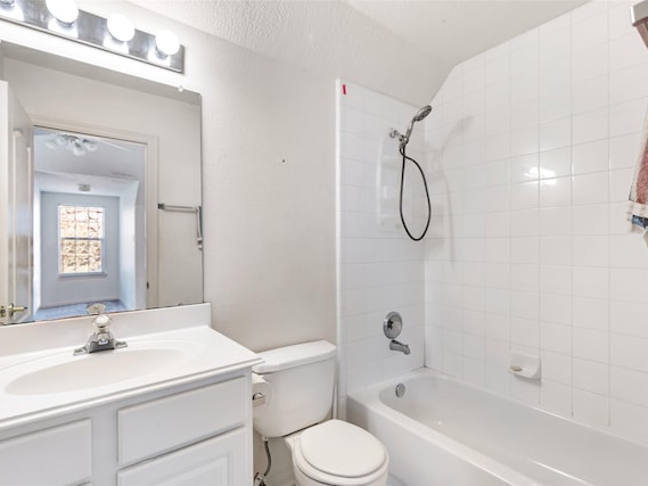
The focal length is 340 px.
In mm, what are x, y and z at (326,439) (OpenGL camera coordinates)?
(12, -814, -1410)

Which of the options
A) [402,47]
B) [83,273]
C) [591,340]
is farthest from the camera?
[402,47]

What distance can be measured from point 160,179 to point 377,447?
4.56 ft

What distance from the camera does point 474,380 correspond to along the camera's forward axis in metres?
1.98

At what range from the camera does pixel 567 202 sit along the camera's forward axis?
63.0 inches

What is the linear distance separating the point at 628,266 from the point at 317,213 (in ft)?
4.69

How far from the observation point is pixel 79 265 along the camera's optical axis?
4.22 feet

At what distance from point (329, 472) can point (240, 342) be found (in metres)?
0.65

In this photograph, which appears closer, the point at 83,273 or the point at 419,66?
the point at 83,273

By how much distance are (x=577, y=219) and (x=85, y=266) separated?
6.92 feet

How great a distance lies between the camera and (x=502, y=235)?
1.86 metres

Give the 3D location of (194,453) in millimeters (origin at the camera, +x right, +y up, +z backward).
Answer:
(-352, -574, -946)

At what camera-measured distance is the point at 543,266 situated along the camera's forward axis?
1692 mm

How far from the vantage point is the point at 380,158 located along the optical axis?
2.01 metres

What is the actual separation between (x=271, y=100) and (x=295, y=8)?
1.33 feet

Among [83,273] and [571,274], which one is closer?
[83,273]

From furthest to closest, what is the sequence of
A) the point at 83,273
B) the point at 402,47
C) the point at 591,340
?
the point at 402,47, the point at 591,340, the point at 83,273

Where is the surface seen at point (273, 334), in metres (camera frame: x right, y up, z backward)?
(-0.24, -0.44, -1.66)

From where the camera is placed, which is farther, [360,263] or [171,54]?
[360,263]

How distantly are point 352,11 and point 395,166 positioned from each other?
2.77 feet

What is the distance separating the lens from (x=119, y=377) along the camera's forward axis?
1.12 meters

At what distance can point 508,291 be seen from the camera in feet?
6.02

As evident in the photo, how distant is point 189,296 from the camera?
4.71ft
